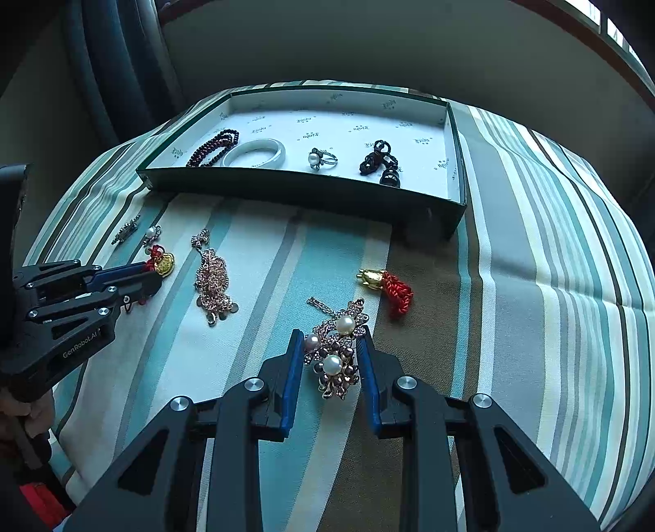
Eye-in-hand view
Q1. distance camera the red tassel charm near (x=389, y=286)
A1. The camera is 14.3 cm from the red tassel charm near (x=389, y=286).

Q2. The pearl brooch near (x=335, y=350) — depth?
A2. About 11.0 cm.

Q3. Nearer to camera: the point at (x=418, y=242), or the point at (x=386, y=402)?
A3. It's the point at (x=386, y=402).

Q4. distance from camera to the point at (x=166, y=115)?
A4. Around 66.8 cm.

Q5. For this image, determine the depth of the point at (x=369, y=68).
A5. I'd estimate 54.2 cm.

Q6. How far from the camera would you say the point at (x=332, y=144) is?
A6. The camera is 24.5 cm from the point at (x=332, y=144).

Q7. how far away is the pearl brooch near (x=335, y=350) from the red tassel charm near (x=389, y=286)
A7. It comes to 5.3 cm.

